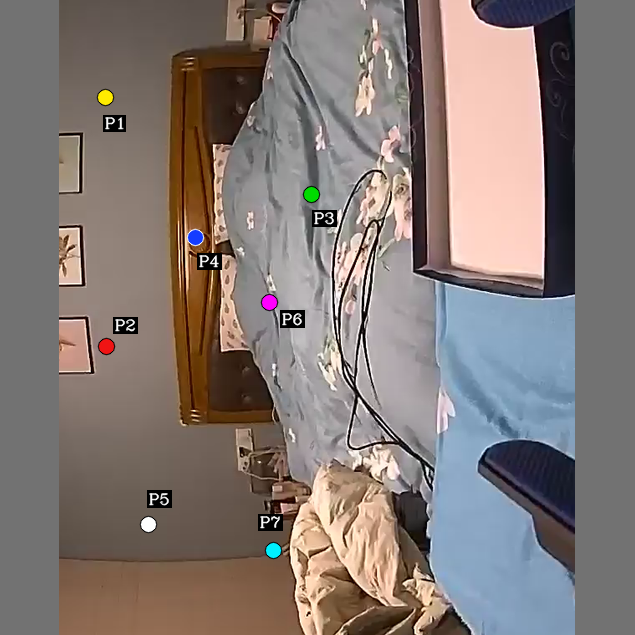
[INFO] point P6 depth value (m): 2.01
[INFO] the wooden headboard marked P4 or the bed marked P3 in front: bed
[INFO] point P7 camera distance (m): 2.91
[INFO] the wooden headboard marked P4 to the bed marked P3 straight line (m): 1.22
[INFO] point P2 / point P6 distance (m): 1.01
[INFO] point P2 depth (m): 2.46
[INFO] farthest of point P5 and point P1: point P5
